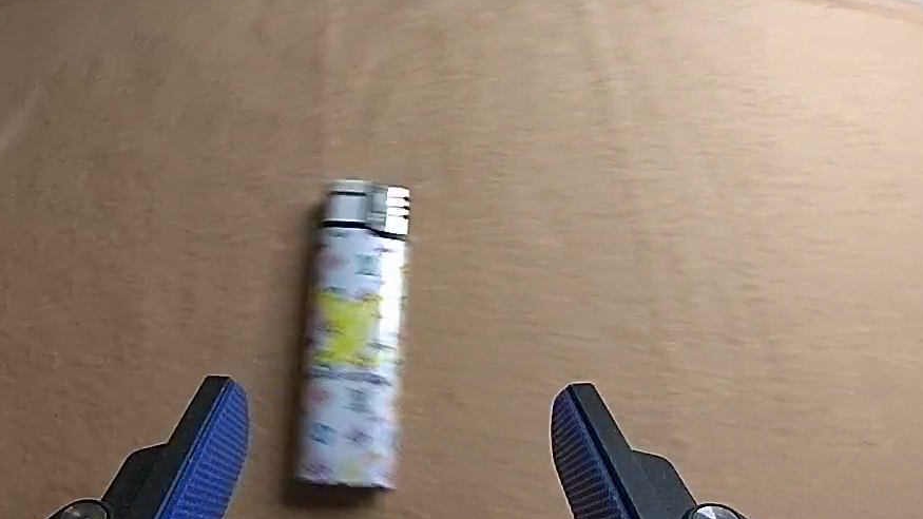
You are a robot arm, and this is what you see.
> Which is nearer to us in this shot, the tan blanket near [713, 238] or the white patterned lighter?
white patterned lighter
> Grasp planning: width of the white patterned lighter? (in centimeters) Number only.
2.5
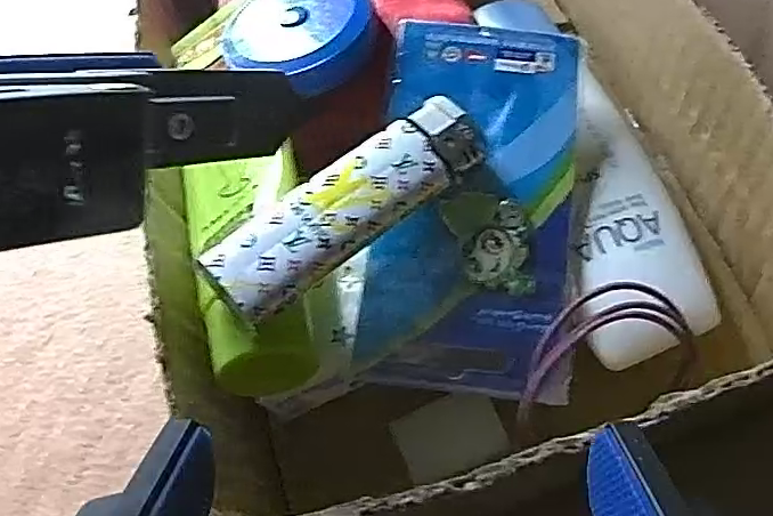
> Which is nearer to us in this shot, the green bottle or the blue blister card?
green bottle
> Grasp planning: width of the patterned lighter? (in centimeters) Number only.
2.2
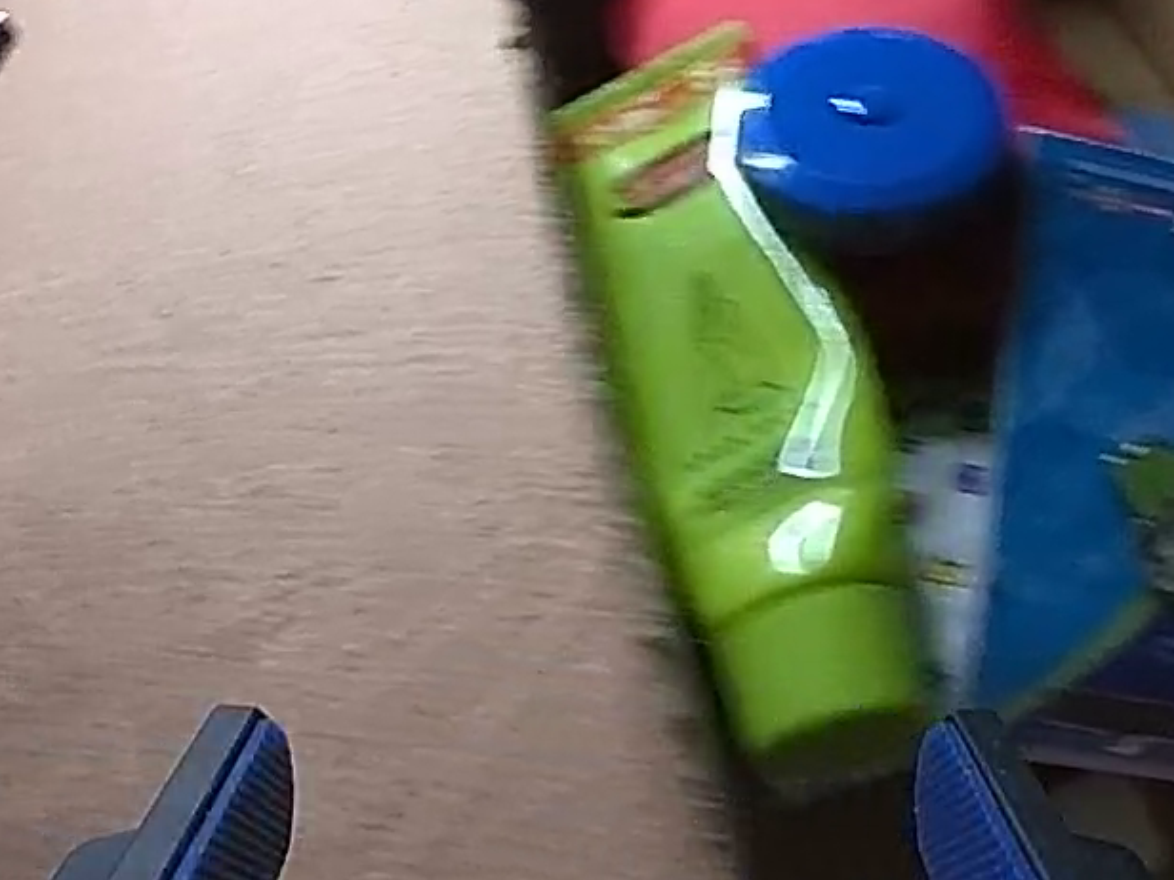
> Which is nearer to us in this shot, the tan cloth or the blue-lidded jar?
blue-lidded jar
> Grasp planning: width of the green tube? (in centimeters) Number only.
4.5
